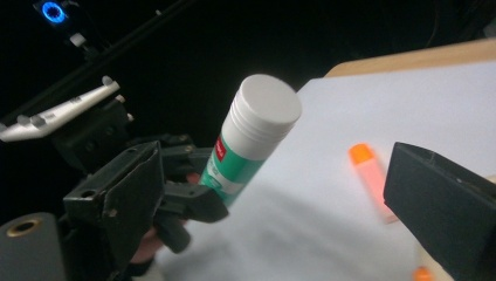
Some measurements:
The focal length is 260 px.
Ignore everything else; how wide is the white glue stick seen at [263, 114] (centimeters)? Just about 2.3 cm.
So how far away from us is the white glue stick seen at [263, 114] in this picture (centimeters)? Close to 9.0 cm.
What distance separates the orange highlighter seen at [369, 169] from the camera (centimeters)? 29.4 cm from the camera.
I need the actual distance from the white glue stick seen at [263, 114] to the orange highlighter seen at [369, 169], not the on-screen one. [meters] I get 0.248 m.
